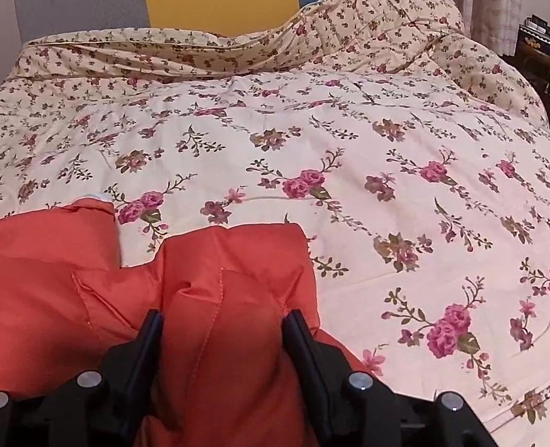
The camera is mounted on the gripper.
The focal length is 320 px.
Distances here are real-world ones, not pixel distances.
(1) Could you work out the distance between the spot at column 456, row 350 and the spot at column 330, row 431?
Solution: 9 centimeters
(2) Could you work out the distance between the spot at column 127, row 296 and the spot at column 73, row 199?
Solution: 12 centimeters
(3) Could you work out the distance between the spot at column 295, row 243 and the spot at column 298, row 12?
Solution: 71 centimeters
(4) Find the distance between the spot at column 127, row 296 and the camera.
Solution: 12 centimeters
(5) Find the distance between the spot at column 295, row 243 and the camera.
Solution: 14 centimeters
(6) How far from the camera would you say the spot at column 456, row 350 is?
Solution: 12 centimeters
